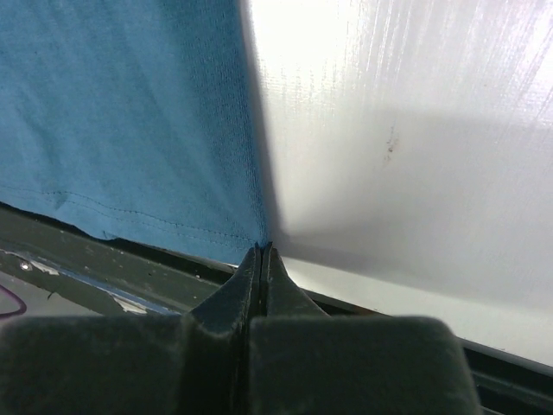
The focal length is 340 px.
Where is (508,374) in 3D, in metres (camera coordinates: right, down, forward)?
(0.099, 0.071, 0.144)

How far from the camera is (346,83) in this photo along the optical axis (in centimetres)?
9.0

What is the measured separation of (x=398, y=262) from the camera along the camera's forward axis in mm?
127

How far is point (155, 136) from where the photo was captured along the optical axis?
0.134 metres

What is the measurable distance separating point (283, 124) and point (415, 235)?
0.190ft

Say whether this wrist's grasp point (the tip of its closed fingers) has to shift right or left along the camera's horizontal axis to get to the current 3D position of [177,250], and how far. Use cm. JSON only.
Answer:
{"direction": "left", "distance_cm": 4.9}

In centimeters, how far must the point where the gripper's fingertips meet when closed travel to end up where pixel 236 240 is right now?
1.5

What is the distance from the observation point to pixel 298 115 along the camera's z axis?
10.2 cm

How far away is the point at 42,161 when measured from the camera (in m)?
0.185

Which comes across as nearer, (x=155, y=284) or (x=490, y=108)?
(x=490, y=108)

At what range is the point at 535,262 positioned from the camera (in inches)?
4.08

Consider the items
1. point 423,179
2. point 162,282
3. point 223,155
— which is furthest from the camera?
point 162,282

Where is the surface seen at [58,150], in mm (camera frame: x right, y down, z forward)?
(-113, -30, 171)

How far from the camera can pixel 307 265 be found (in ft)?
0.495

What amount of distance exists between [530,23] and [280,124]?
0.065 metres

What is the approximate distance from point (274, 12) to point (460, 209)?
0.077 metres

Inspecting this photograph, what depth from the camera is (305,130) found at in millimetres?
105

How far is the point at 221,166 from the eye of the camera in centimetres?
12.8

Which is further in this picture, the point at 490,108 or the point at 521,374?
the point at 521,374

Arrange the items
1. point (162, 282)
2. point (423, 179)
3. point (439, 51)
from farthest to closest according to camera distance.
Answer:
point (162, 282) > point (423, 179) > point (439, 51)

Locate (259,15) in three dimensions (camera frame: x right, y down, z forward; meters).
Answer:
(-0.005, -0.050, 0.087)

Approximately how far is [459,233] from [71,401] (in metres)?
0.110

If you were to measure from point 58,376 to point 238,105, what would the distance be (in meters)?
0.092

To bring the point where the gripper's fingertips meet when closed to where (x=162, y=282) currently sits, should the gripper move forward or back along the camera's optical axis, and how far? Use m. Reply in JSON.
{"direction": "forward", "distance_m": 0.075}

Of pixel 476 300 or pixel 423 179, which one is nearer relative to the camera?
pixel 423 179

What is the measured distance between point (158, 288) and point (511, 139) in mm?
218

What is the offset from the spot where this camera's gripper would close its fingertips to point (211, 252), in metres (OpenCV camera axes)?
(-0.028, 0.002, 0.022)
